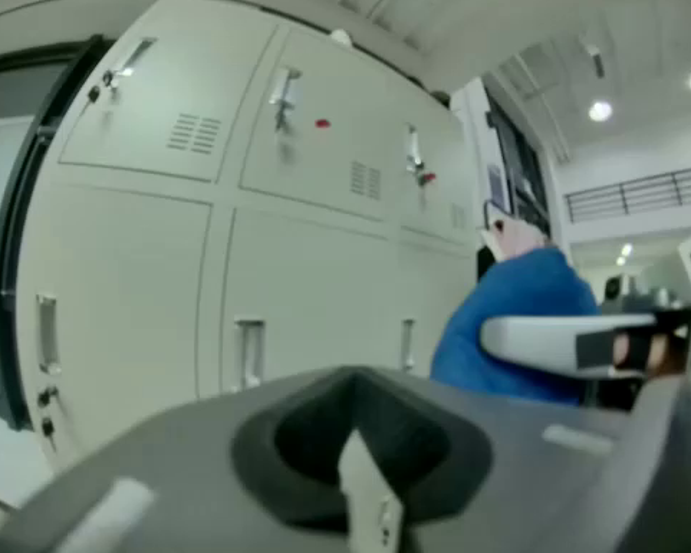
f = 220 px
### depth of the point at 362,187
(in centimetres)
Its depth is about 36.7 centimetres.

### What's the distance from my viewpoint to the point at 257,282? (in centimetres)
Maybe 28.1 centimetres.

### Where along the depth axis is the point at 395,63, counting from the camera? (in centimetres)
Looks like 110.7 centimetres.

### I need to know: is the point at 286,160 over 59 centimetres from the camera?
no

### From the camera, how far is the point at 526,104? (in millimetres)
Maybe 2949 millimetres.

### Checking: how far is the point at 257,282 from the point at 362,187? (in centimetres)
It comes to 24.0 centimetres.

